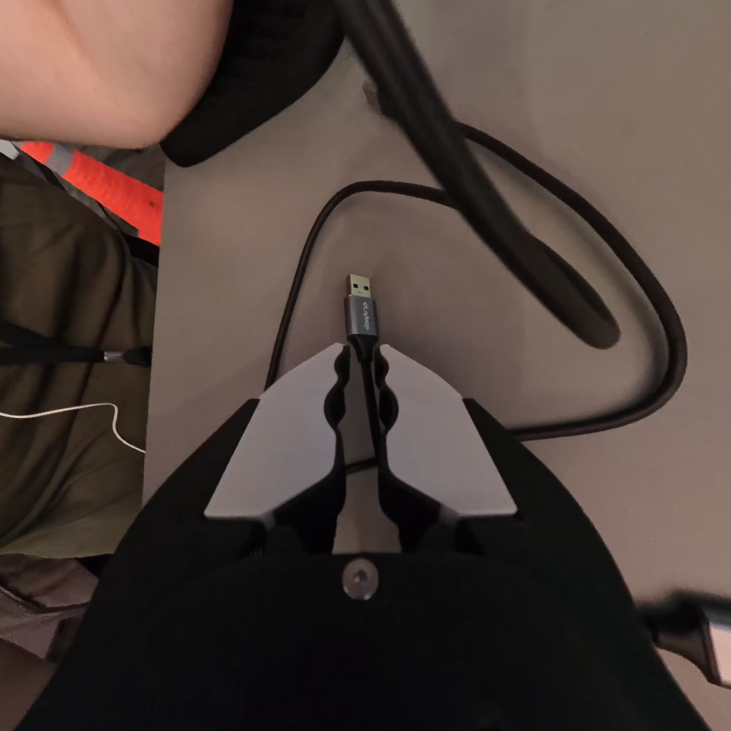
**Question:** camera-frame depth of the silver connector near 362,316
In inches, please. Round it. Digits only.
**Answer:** 6

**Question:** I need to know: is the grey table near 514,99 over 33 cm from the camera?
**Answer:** no

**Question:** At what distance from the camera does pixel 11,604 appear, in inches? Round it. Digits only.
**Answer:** 14

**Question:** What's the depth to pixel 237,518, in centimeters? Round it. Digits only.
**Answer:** 6

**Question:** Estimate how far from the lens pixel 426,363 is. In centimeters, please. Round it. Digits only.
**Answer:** 14

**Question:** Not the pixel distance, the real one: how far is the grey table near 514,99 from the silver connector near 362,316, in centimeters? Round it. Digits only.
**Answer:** 12

